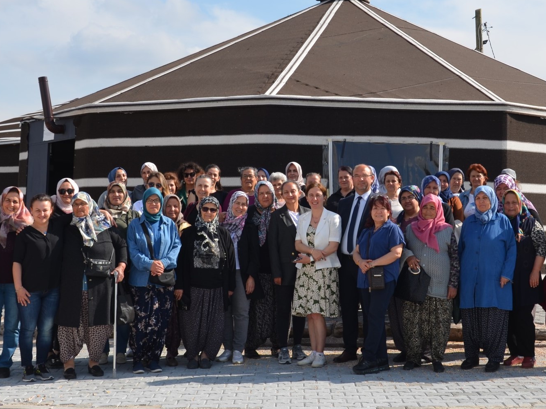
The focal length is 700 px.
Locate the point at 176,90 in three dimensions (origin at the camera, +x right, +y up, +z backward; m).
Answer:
(-1.50, 1.77, -10.85)

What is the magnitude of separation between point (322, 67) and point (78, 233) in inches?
241

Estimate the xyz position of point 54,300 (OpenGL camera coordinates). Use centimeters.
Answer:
(-196, -86, -621)

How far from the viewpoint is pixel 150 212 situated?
6389mm

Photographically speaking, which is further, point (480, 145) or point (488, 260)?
point (480, 145)

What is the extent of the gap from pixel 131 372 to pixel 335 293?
6.71 feet

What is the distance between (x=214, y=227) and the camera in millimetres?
6699

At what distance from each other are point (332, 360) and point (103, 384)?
7.53 ft

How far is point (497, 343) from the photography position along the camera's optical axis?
6.50 meters

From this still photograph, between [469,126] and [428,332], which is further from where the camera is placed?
[469,126]

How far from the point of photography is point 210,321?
21.9 feet

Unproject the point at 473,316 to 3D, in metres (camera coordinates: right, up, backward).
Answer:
(1.91, -1.06, -6.62)

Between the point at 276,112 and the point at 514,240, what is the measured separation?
4384 millimetres

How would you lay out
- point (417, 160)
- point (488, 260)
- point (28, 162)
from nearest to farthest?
point (488, 260), point (417, 160), point (28, 162)

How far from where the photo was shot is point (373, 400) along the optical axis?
533 centimetres

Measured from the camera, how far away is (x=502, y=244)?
6.48m

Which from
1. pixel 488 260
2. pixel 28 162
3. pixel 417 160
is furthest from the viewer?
pixel 28 162

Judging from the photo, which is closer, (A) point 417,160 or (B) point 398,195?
(B) point 398,195

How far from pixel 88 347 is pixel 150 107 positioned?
15.9 ft

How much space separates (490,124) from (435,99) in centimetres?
88

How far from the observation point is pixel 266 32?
539 inches

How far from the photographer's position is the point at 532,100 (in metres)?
10.7

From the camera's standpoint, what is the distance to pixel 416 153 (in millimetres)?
10033
